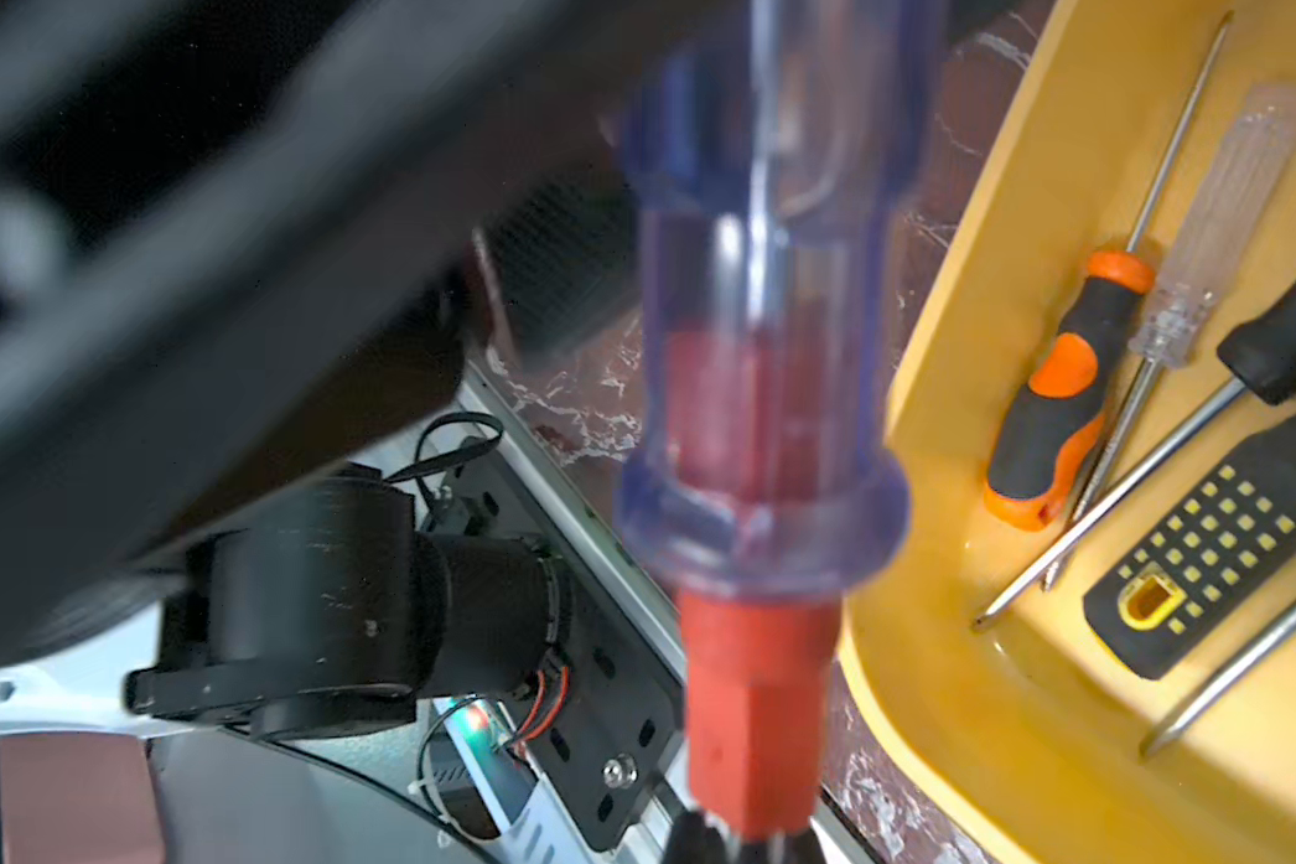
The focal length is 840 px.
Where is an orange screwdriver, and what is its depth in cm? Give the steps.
Position in the image: (1048, 433)
Opposite edges: (1008, 523), (1219, 55)
Size in the image = √((1219 - 1008)² + (523 - 55)²) = 513 px
True size ≈ 14.2 cm
Distance = focal length · true size / size in the image = 840 · 14.2 / 513 = 23.3 cm
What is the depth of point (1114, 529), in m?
0.240
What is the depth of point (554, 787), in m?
0.352
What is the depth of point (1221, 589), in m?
0.200
